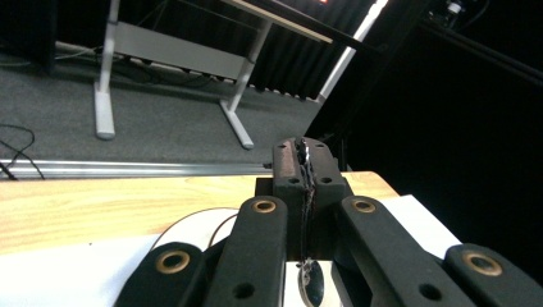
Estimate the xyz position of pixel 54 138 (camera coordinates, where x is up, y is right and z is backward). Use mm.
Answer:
(62, -889, -1129)

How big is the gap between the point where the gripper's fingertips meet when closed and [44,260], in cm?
22.5

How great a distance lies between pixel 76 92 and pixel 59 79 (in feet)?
0.409

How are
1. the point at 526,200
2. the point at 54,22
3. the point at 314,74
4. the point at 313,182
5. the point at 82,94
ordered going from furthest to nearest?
the point at 314,74
the point at 82,94
the point at 54,22
the point at 526,200
the point at 313,182

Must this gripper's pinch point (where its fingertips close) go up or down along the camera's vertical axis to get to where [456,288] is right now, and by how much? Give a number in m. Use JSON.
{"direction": "down", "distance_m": 0.016}

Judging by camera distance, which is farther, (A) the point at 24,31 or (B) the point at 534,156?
(A) the point at 24,31

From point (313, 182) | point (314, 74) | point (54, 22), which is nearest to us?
point (313, 182)

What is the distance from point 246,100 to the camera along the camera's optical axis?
2232mm

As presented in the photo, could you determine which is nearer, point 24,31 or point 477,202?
point 477,202

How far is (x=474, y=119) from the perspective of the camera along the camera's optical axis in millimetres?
1093

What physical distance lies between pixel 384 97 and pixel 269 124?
34.16 inches

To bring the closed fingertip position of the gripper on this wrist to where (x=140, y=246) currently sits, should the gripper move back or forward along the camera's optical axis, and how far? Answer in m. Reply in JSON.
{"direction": "forward", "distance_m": 0.143}

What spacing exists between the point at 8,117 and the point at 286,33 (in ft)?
5.946

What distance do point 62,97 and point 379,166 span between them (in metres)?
1.606

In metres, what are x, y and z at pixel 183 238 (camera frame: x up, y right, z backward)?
(-0.077, -0.080, -0.251)

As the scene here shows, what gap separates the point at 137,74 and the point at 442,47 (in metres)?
1.728

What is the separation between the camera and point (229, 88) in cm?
223.4

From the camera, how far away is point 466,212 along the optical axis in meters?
1.060

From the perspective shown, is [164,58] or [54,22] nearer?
[54,22]

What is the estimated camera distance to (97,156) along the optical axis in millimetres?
1152

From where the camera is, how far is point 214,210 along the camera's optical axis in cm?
28.6

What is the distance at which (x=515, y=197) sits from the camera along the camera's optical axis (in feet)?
3.111

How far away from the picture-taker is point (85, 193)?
0.296 meters

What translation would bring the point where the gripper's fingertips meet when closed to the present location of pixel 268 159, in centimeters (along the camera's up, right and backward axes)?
(-2.5, -2.9, -157.2)

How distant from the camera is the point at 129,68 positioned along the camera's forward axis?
1.805 m

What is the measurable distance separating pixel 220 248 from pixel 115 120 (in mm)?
1521

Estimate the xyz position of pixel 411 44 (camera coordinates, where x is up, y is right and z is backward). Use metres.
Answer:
(0.535, 0.682, -1.344)
